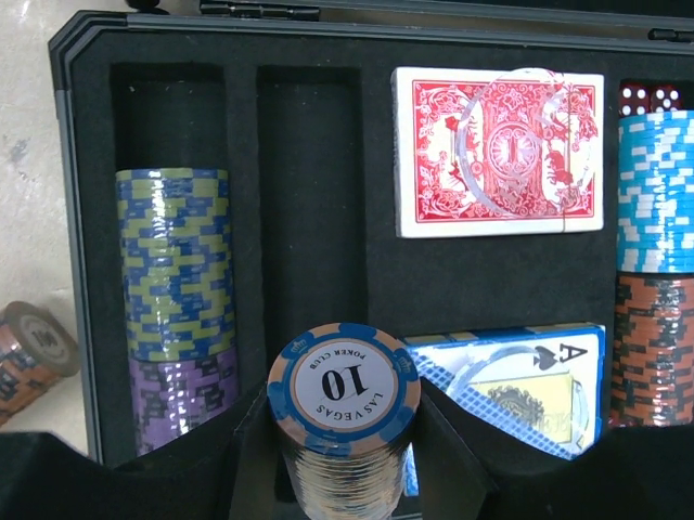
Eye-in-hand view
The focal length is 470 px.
Input: Which is closer to the camera if you compare point (233,423) and point (206,310)?
Output: Between point (233,423) and point (206,310), the one that comes first in depth is point (233,423).
Input: What distance separates point (658,207) from the camera?
Output: The camera is separated from point (658,207) by 19.6 cm.
Input: So how far away from us is the red deck located at (498,152) in this picture?
Output: From the viewpoint of this photo, the red deck located at (498,152) is 18.4 cm away.
Input: What's the camera's distance to the blue deck located at (525,379)?
Output: Measured from the camera, the blue deck located at (525,379) is 19.1 cm away.
Input: distance from camera to point (41,209)?
Output: The scene depth at point (41,209) is 21.3 cm.
